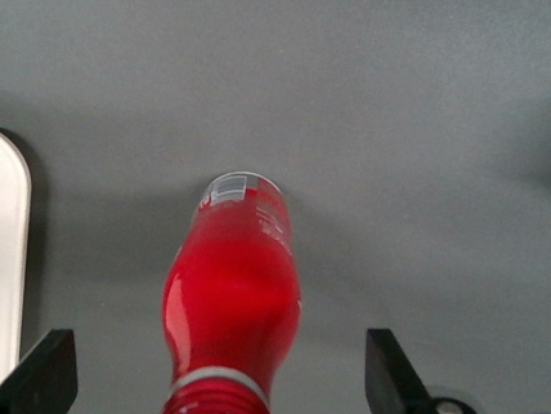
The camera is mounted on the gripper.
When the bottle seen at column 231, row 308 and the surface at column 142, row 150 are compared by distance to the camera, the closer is the bottle seen at column 231, row 308.
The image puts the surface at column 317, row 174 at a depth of twenty-nine centimetres.
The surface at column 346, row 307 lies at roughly thirty-two centimetres from the camera.
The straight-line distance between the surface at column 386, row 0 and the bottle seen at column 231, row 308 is nineteen centimetres.
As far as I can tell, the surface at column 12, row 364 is thirty-one centimetres from the camera.
